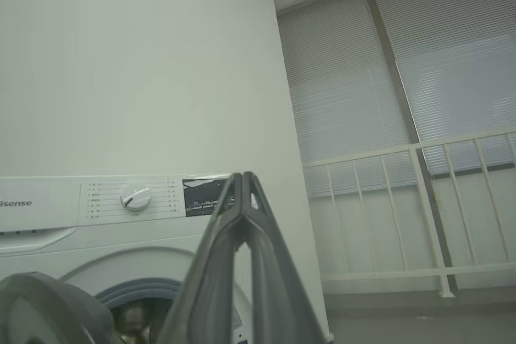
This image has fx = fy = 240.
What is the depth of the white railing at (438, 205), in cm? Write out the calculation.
Physical span ≈ 88.0 cm
Endpoints: (427, 141), (450, 274)
Apparent span = √((450 - 427)² + (274 - 141)²) = 135 px
Distance from the camera = focal length · physical span / apparent span = 240 · 88.0 / 135 = 156.4 cm
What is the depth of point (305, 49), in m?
1.863
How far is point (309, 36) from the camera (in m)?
1.852
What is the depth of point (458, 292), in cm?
149.2
